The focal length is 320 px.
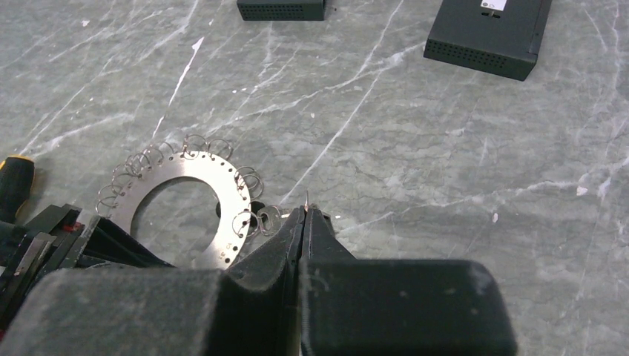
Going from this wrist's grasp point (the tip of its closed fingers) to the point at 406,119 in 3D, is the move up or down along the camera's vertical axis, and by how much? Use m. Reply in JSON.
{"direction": "up", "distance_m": 0.074}

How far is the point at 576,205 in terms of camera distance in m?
0.258

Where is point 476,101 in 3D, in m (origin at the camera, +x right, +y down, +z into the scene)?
(0.149, -0.071, 0.306)

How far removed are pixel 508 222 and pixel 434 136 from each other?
0.096 metres

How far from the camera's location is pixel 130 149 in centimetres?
33.4

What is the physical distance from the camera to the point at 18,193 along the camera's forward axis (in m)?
0.311

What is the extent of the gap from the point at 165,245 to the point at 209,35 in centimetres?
25.1

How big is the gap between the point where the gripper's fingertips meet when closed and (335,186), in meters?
0.142

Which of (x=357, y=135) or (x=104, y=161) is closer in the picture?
(x=357, y=135)

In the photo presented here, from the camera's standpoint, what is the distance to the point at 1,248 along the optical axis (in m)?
0.140

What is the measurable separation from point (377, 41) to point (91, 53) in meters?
0.353

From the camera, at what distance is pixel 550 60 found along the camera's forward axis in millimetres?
315

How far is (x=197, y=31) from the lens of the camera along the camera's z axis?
391 millimetres

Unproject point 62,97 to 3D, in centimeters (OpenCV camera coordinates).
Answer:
(-30.4, -9.3, 37.6)

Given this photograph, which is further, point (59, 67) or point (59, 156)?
point (59, 67)

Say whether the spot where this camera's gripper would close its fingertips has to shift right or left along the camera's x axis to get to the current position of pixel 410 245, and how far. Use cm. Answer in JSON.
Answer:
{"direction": "right", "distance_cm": 7.9}

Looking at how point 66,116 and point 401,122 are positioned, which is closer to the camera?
point 401,122

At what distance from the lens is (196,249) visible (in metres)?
0.282

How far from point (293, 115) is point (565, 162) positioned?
24.8 centimetres

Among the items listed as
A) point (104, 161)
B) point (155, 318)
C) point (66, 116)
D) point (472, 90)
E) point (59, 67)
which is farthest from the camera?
point (59, 67)

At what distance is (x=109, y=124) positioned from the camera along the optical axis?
0.351 metres

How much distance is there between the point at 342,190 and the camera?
0.288 m

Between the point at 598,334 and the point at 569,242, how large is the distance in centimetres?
6.4

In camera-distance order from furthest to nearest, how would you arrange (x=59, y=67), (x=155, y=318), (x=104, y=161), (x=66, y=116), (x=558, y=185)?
(x=59, y=67), (x=66, y=116), (x=104, y=161), (x=558, y=185), (x=155, y=318)

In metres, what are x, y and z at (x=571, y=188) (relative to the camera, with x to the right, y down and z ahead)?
(0.208, 0.010, 0.264)

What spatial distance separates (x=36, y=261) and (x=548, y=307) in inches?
12.33

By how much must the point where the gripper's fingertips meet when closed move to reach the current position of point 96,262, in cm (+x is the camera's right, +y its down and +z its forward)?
(-12.3, 3.0, 3.3)
